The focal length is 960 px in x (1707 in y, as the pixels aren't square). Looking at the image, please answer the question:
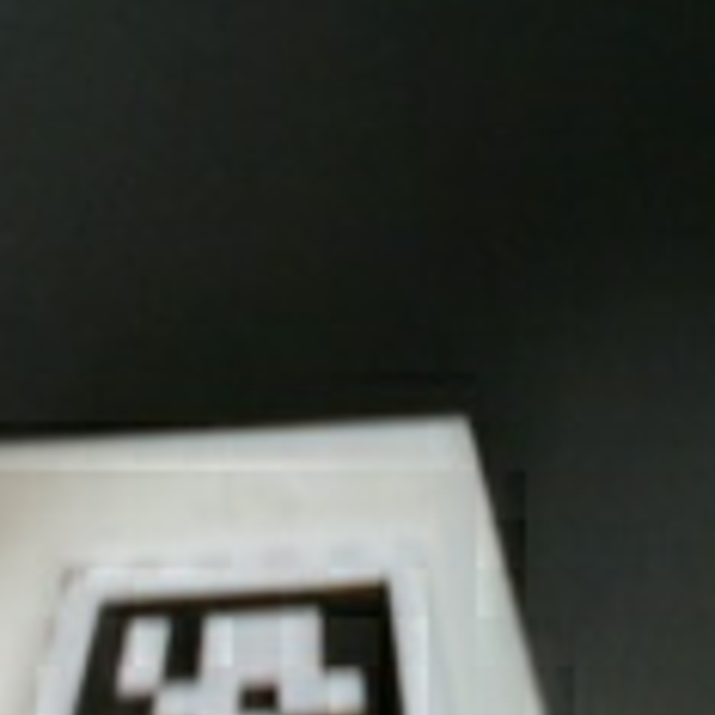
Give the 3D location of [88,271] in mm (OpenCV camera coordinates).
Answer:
(-27, -5, 98)

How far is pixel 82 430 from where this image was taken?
3.92 inches

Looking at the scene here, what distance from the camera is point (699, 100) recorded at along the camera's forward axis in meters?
0.099

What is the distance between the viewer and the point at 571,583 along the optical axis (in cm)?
10.5

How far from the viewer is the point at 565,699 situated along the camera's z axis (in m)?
0.107

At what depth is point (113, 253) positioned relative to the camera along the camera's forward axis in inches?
3.84

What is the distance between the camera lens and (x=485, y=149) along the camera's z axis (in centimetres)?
9.9

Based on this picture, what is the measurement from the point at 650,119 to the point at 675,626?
0.103 feet

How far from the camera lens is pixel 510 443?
0.103 meters

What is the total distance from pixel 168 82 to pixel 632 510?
2.16 inches

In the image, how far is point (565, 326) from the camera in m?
0.101

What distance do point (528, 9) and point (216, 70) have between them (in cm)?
3.1

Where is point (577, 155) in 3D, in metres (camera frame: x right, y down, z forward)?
(0.022, -0.011, 0.099)

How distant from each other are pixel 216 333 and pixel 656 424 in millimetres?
47

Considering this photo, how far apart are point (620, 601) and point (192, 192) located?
52mm

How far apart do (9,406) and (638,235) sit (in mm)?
65

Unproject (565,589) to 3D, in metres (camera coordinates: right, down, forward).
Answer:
(0.023, 0.014, 0.105)

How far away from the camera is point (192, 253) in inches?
3.86
